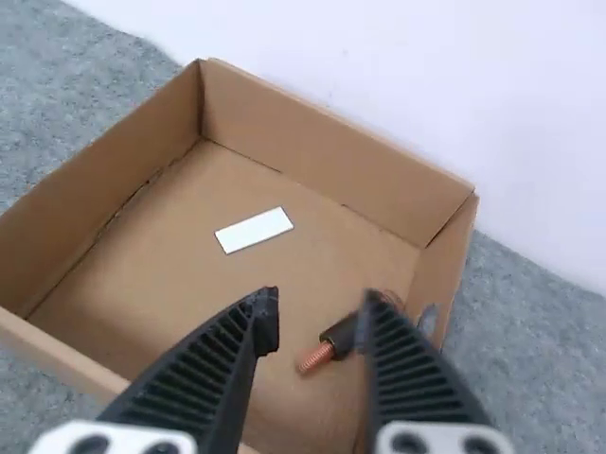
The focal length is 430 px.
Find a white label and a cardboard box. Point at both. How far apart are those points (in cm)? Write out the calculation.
White label: pixel (253, 230), depth ≈ 27.6 cm
Cardboard box: pixel (313, 162), depth ≈ 28.7 cm
Difference in the image plane ≈ 6.0 cm
Depth difference = 28.7 − 27.6 = 1.1 cm
Straight-line distance = √(difference in the image plane² + depth difference²) = √(6.0² + 1.1²) = 6.1 cm
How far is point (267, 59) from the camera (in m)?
0.318
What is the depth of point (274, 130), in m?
0.280
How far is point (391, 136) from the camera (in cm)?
31.6
